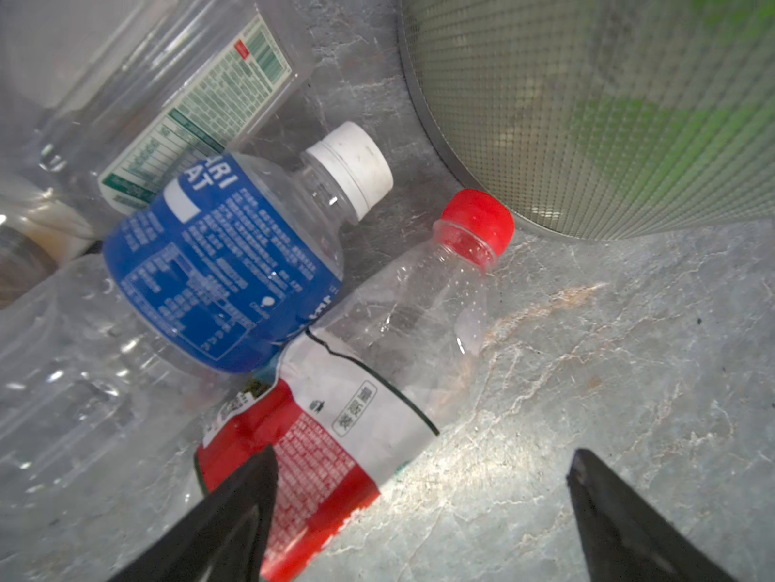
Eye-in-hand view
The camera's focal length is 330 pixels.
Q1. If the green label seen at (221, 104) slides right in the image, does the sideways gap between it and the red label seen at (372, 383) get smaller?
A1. yes

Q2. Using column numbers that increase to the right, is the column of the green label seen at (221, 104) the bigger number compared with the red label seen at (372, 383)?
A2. no

